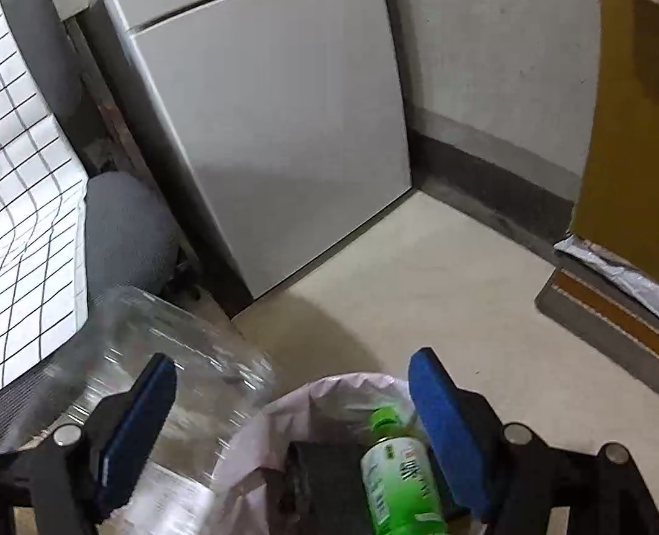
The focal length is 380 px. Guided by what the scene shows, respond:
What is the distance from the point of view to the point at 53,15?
1.151 ft

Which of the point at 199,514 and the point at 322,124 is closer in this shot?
the point at 199,514

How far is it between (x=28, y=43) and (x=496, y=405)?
94.1cm

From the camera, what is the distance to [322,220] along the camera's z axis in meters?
0.84

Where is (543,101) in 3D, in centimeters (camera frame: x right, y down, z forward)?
(43.3, -32.2, 62.1)

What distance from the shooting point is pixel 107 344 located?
0.24 m

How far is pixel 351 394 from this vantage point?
387 millimetres

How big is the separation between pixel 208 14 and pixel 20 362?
52.1 centimetres

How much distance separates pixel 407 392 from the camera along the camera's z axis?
363 mm

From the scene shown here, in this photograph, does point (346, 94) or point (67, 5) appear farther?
point (346, 94)

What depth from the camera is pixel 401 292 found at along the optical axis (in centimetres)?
80.2

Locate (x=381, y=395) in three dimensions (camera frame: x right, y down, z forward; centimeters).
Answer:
(5.7, 13.5, 38.5)

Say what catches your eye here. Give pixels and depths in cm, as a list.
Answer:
- bottle (407, 501): 27.5 cm
- box (328, 501): 31.2 cm
- chair (124, 230): 30.3 cm
- fridge (266, 111): 61.4 cm
- bin (243, 471): 32.8 cm

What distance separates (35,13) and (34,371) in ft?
1.66

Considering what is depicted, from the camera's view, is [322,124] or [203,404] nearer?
[203,404]

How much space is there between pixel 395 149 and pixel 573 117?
0.43m

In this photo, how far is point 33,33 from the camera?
1.119 ft

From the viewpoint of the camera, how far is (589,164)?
1.818ft
